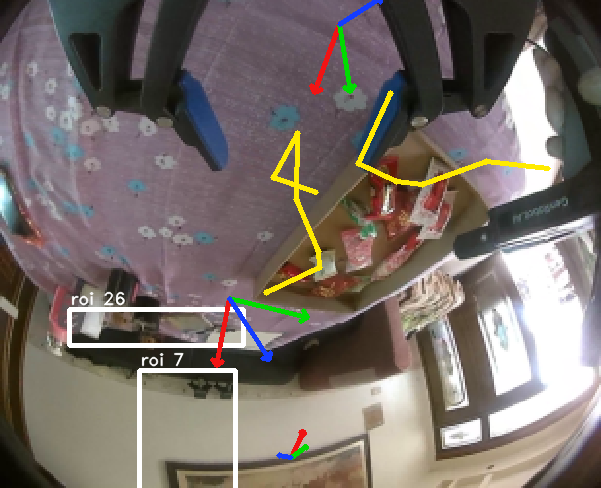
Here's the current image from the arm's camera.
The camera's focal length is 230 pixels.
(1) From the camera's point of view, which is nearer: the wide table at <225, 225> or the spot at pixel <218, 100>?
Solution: the spot at pixel <218, 100>
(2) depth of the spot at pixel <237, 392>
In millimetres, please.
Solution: 1421 millimetres
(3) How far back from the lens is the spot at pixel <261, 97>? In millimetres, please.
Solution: 150 millimetres
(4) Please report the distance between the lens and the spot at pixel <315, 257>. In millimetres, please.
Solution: 293 millimetres
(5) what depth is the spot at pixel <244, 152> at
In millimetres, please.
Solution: 186 millimetres
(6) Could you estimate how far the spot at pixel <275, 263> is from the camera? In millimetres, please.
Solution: 277 millimetres
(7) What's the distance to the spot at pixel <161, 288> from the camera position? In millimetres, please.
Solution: 357 millimetres
